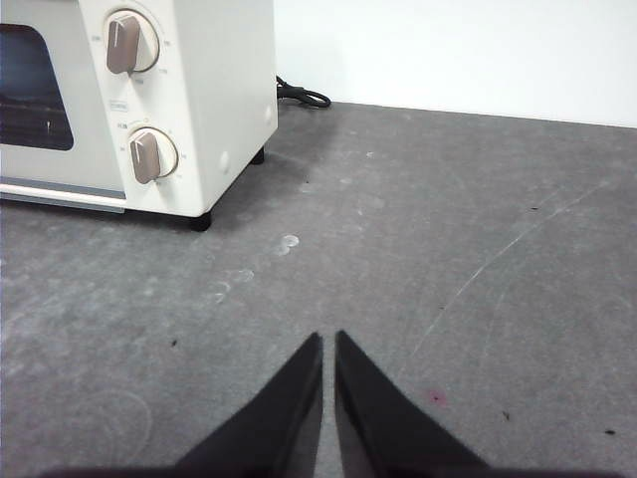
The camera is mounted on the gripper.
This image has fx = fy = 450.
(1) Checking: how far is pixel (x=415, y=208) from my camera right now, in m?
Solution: Roughly 0.429 m from the viewpoint.
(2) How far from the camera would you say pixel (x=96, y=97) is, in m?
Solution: Around 0.311 m.
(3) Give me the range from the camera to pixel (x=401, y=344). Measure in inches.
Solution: Maybe 11.1 in.
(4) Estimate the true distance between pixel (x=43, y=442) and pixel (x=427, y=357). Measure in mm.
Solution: Approximately 209 mm.
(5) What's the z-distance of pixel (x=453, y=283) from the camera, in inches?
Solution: 13.2 in or so.
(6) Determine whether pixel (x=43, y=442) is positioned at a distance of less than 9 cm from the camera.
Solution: Nope
